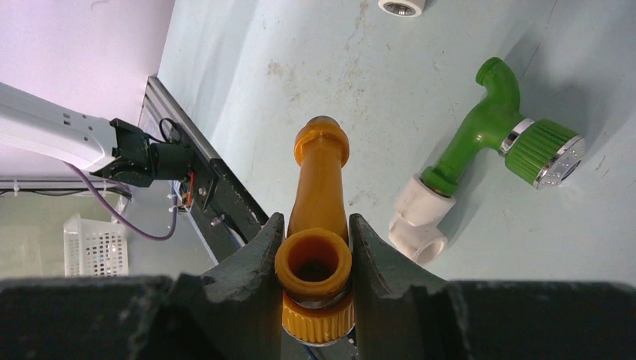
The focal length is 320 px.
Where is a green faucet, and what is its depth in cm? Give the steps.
Position in the image: (541, 148)
Edges: (462, 122), (564, 178)
Apparent size = √((564 - 462)² + (178 - 122)²) = 116 px
True size ≈ 7.0 cm
Depth = focal length × true size / apparent size = 320 × 7.0 / 116 = 19.3 cm
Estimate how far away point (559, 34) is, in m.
0.21
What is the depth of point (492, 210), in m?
0.23
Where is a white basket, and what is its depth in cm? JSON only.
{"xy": [96, 247], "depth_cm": 77.5}
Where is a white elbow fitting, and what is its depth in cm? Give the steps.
Position in the image: (422, 206)
Edges: (395, 206), (445, 237)
Apparent size = √((445 - 395)² + (237 - 206)²) = 59 px
True size ≈ 4.3 cm
Depth = focal length × true size / apparent size = 320 × 4.3 / 59 = 23.3 cm
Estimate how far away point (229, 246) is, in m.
0.48
